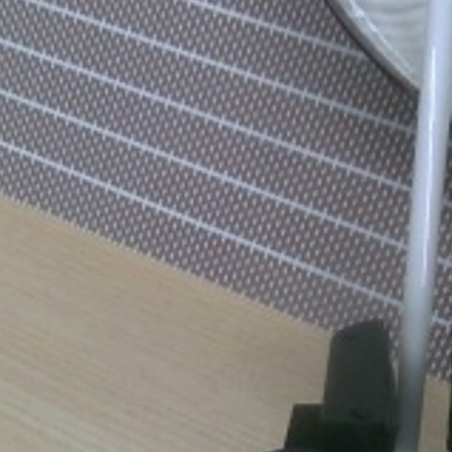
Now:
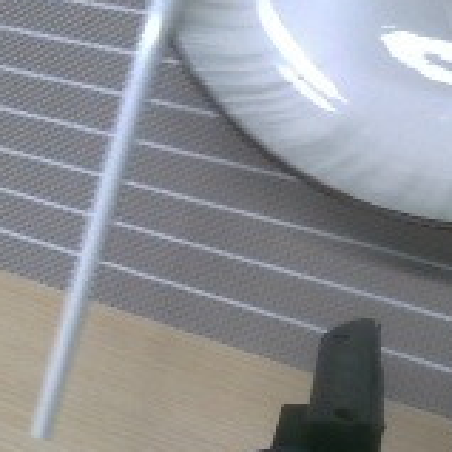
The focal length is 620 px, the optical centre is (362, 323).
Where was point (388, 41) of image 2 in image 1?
out of view
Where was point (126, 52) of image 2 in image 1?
out of view
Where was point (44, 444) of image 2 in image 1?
[55, 413]
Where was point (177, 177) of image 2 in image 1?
[249, 109]
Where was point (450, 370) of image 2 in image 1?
out of view
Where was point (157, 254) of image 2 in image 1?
[216, 200]
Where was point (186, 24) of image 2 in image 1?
out of view
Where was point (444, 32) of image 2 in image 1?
out of view
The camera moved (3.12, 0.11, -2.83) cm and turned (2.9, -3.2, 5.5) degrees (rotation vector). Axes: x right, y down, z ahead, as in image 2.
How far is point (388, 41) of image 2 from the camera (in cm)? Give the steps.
Same point in image 1: out of view, so can't triangulate
Estimated depth ≈ 16.1 cm
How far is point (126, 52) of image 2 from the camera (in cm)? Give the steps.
Same point in image 1: out of view, so can't triangulate
Estimated depth ≈ 18.9 cm
